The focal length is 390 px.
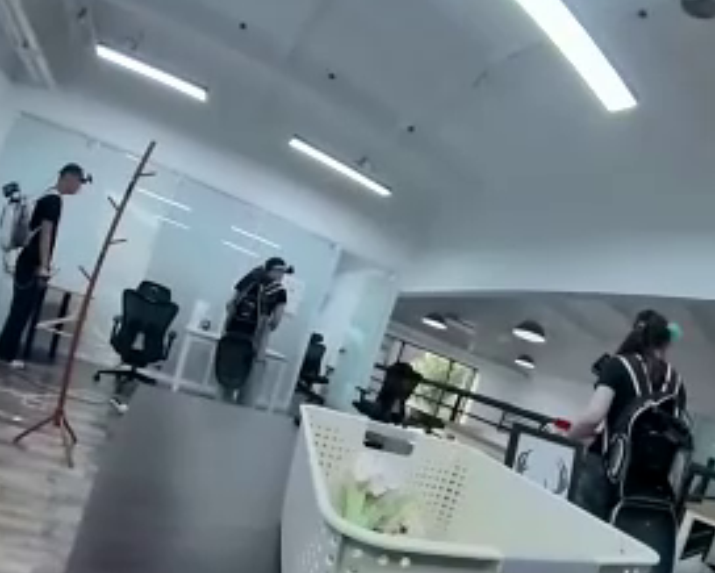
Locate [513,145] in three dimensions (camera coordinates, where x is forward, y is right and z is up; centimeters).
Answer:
(403.1, 153.5, 154.5)

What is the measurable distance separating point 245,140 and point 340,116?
3.776 feet

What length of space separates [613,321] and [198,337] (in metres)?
4.434

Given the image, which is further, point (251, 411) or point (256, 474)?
point (251, 411)

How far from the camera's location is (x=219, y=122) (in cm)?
502.6

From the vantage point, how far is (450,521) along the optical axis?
48.1 cm

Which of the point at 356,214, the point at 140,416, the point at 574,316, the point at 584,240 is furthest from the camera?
the point at 356,214

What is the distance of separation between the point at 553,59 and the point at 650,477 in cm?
310.3

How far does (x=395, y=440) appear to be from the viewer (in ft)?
1.680

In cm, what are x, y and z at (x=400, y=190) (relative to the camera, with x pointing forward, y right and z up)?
(562.7, 55.2, 131.7)

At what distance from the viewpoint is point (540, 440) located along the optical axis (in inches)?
24.85

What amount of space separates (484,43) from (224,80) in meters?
3.026

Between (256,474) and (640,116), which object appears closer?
(256,474)

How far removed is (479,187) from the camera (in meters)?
5.135

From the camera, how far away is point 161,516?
0.385 meters

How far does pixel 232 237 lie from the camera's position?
499.9cm

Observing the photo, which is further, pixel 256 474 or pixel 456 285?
pixel 456 285

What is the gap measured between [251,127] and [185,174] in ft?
3.120

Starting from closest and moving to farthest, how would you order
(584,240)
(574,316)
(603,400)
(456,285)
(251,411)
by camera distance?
(251,411) → (603,400) → (584,240) → (574,316) → (456,285)

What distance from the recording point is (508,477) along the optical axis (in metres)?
0.405

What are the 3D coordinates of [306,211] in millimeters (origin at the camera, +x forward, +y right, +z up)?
(5320, -645, 934)

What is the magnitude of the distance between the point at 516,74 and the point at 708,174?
5.874 feet

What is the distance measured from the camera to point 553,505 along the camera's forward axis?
31.4cm
